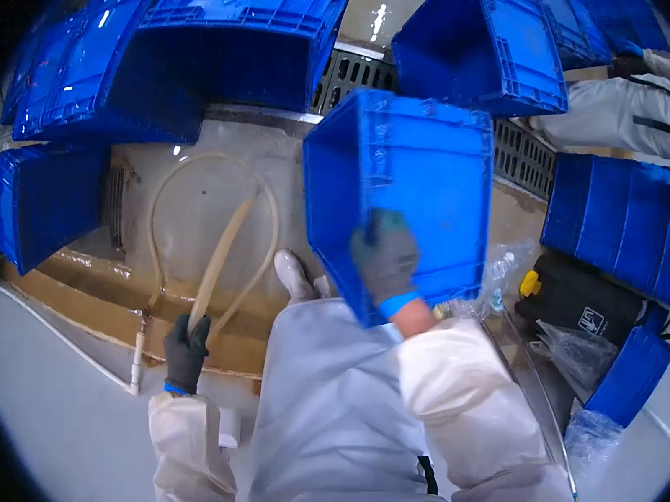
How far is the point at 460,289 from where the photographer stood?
0.457 meters

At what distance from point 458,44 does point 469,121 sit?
887 mm

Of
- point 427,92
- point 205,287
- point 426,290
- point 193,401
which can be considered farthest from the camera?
point 427,92

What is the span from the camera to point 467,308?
104.8cm

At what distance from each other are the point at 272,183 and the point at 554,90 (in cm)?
94.2

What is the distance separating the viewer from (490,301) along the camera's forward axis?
1.010 metres

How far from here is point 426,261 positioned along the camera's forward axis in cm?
42.2

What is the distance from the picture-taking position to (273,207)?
92.4cm

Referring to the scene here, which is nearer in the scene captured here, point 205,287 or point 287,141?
point 205,287

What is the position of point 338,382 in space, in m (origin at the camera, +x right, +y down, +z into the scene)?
(0.003, 0.270, 0.479)

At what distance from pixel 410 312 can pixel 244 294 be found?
0.743 meters

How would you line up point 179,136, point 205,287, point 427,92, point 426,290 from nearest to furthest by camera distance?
point 205,287
point 426,290
point 179,136
point 427,92

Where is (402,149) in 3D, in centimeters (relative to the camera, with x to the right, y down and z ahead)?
(9.9, -15.2, 35.3)

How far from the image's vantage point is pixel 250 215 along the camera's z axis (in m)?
0.932

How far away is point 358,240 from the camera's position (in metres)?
0.362

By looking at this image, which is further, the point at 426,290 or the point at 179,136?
the point at 179,136

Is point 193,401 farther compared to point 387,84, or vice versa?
point 387,84

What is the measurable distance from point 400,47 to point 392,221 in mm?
909

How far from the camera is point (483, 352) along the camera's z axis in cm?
26.4

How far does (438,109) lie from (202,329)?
0.514m

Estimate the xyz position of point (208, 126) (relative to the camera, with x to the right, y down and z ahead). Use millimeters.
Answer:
(-477, -460, 793)

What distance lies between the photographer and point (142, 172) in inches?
31.59

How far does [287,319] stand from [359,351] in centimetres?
22.9
